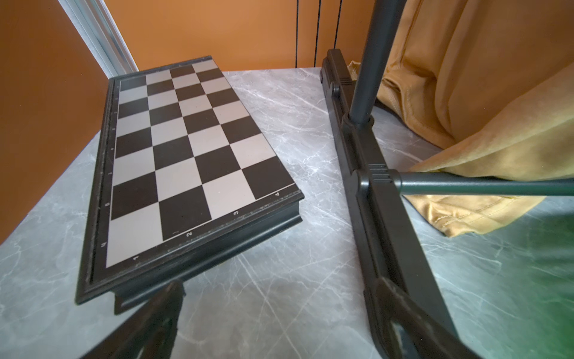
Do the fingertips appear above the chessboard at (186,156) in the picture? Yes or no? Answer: No
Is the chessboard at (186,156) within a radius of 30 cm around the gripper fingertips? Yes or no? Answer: Yes
